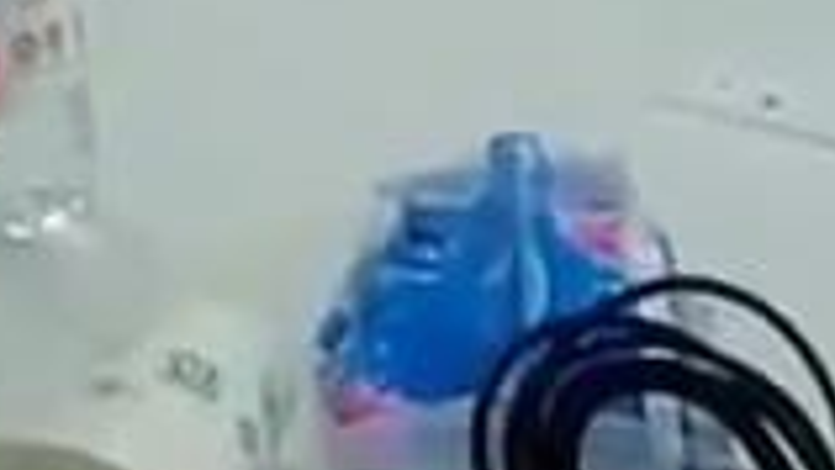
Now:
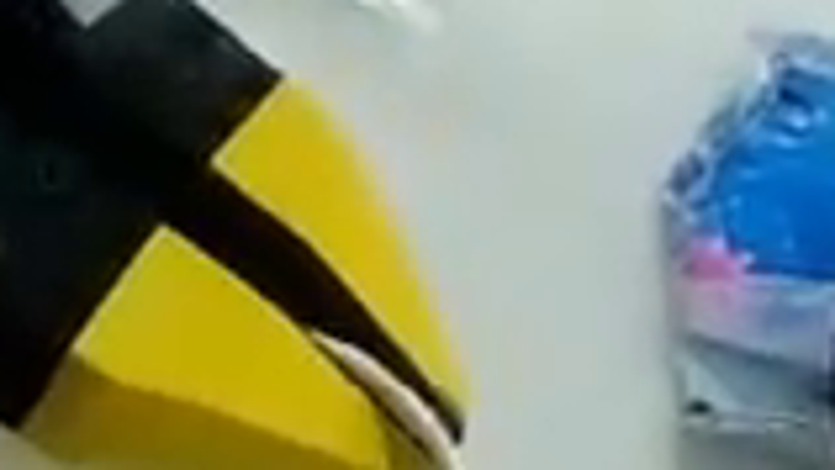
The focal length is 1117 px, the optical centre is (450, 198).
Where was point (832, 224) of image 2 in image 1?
[470, 342]
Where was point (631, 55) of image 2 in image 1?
[272, 231]
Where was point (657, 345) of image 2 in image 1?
out of view
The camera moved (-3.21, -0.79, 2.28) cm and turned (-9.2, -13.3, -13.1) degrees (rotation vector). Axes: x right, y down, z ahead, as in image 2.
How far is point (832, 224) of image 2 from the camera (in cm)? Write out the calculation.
Same point in image 1: (470, 342)
Lens distortion: too large to triangulate
Depth ≈ 31.9 cm
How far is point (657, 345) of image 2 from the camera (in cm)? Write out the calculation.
Same point in image 1: out of view, so can't triangulate
Depth ≈ 31.4 cm
